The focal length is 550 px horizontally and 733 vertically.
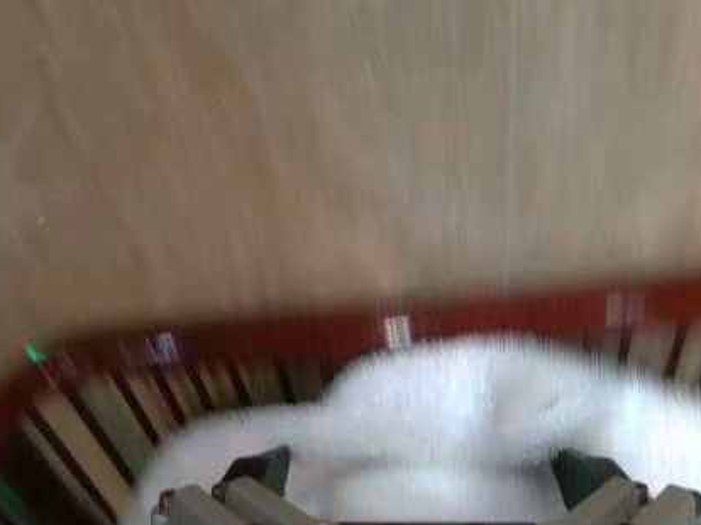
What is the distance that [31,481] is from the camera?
0.248 m

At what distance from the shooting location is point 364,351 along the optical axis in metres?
0.210

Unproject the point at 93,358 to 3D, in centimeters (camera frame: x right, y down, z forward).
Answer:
(-10.4, 2.9, 23.1)

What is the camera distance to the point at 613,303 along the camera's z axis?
0.194m

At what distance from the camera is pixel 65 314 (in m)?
0.236

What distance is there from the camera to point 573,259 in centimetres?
20.9

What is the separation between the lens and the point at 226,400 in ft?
0.751

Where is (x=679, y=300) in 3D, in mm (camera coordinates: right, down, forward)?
(119, 10, 188)

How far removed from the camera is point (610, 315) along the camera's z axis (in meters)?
0.195

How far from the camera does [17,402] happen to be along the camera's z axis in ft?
0.785

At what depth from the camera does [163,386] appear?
0.754ft
